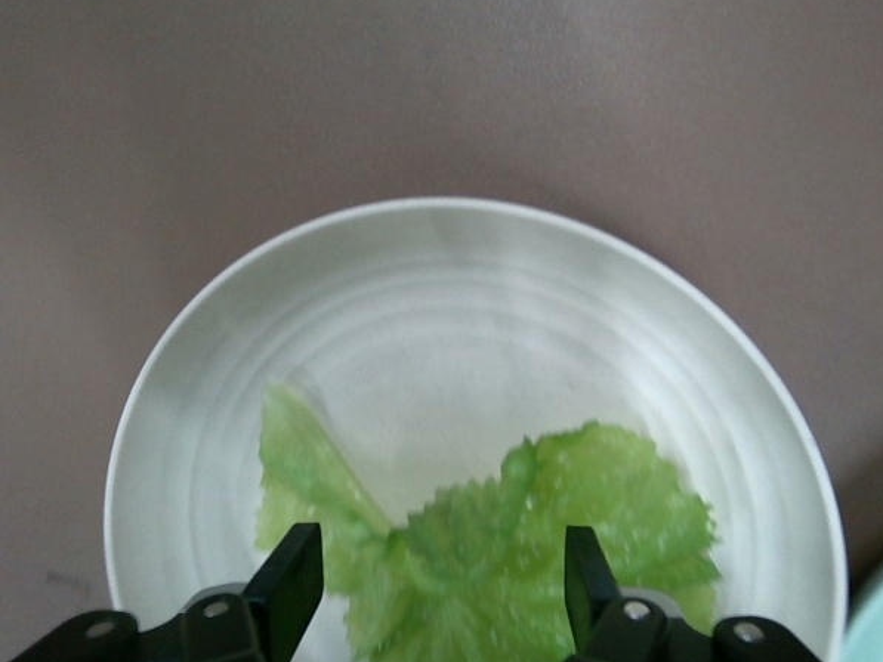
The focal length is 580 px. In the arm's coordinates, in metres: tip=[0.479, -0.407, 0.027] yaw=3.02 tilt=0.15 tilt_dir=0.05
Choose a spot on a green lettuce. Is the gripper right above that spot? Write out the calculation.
Green lettuce: at (503, 571)
Going straight down, the gripper lands at: (451, 547)
Error right in the picture ≈ 0.016 m
Error up in the picture ≈ -0.007 m
Picture right, in the arm's axes = (cos(yaw), sin(yaw)) = (cos(3.02), sin(3.02)) = (-0.993, 0.121)
Picture up, in the arm's axes = (-sin(yaw), cos(yaw)) = (-0.121, -0.993)
Move = error right × picture right + error up × picture up = 0.016 × (-0.993, 0.121) + (-0.007) × (-0.121, -0.993) = (-0.015, 0.009) m
Target = tip + move = (0.479, -0.407) + (-0.015, 0.009) = (0.464, -0.398) m
Length of the move = √((-0.015)² + 0.009²) = 0.017 m
Lined up (within 0.02 m)? 0.017 < 0.02, so yes
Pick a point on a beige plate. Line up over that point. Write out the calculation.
Beige plate: at (445, 288)
Going straight down, the gripper lands at: (451, 547)
Error right in the picture ≈ -0.001 m
Error up in the picture ≈ 0.081 m
Picture right, in the arm's axes = (cos(yaw), sin(yaw)) = (cos(3.02), sin(3.02)) = (-0.993, 0.121)
Picture up, in the arm's axes = (-sin(yaw), cos(yaw)) = (-0.121, -0.993)
Move = error right × picture right + error up × picture up = -0.001 × (-0.993, 0.121) + 0.081 × (-0.121, -0.993) = (-0.009, -0.081) m
Target = tip + move = (0.479, -0.407) + (-0.009, -0.081) = (0.470, -0.488) m
Length of the move = √((-0.009)² + (-0.081)²) = 0.081 m
Lined up already (within 0.02 m)? 0.081 ≥ 0.02, so no
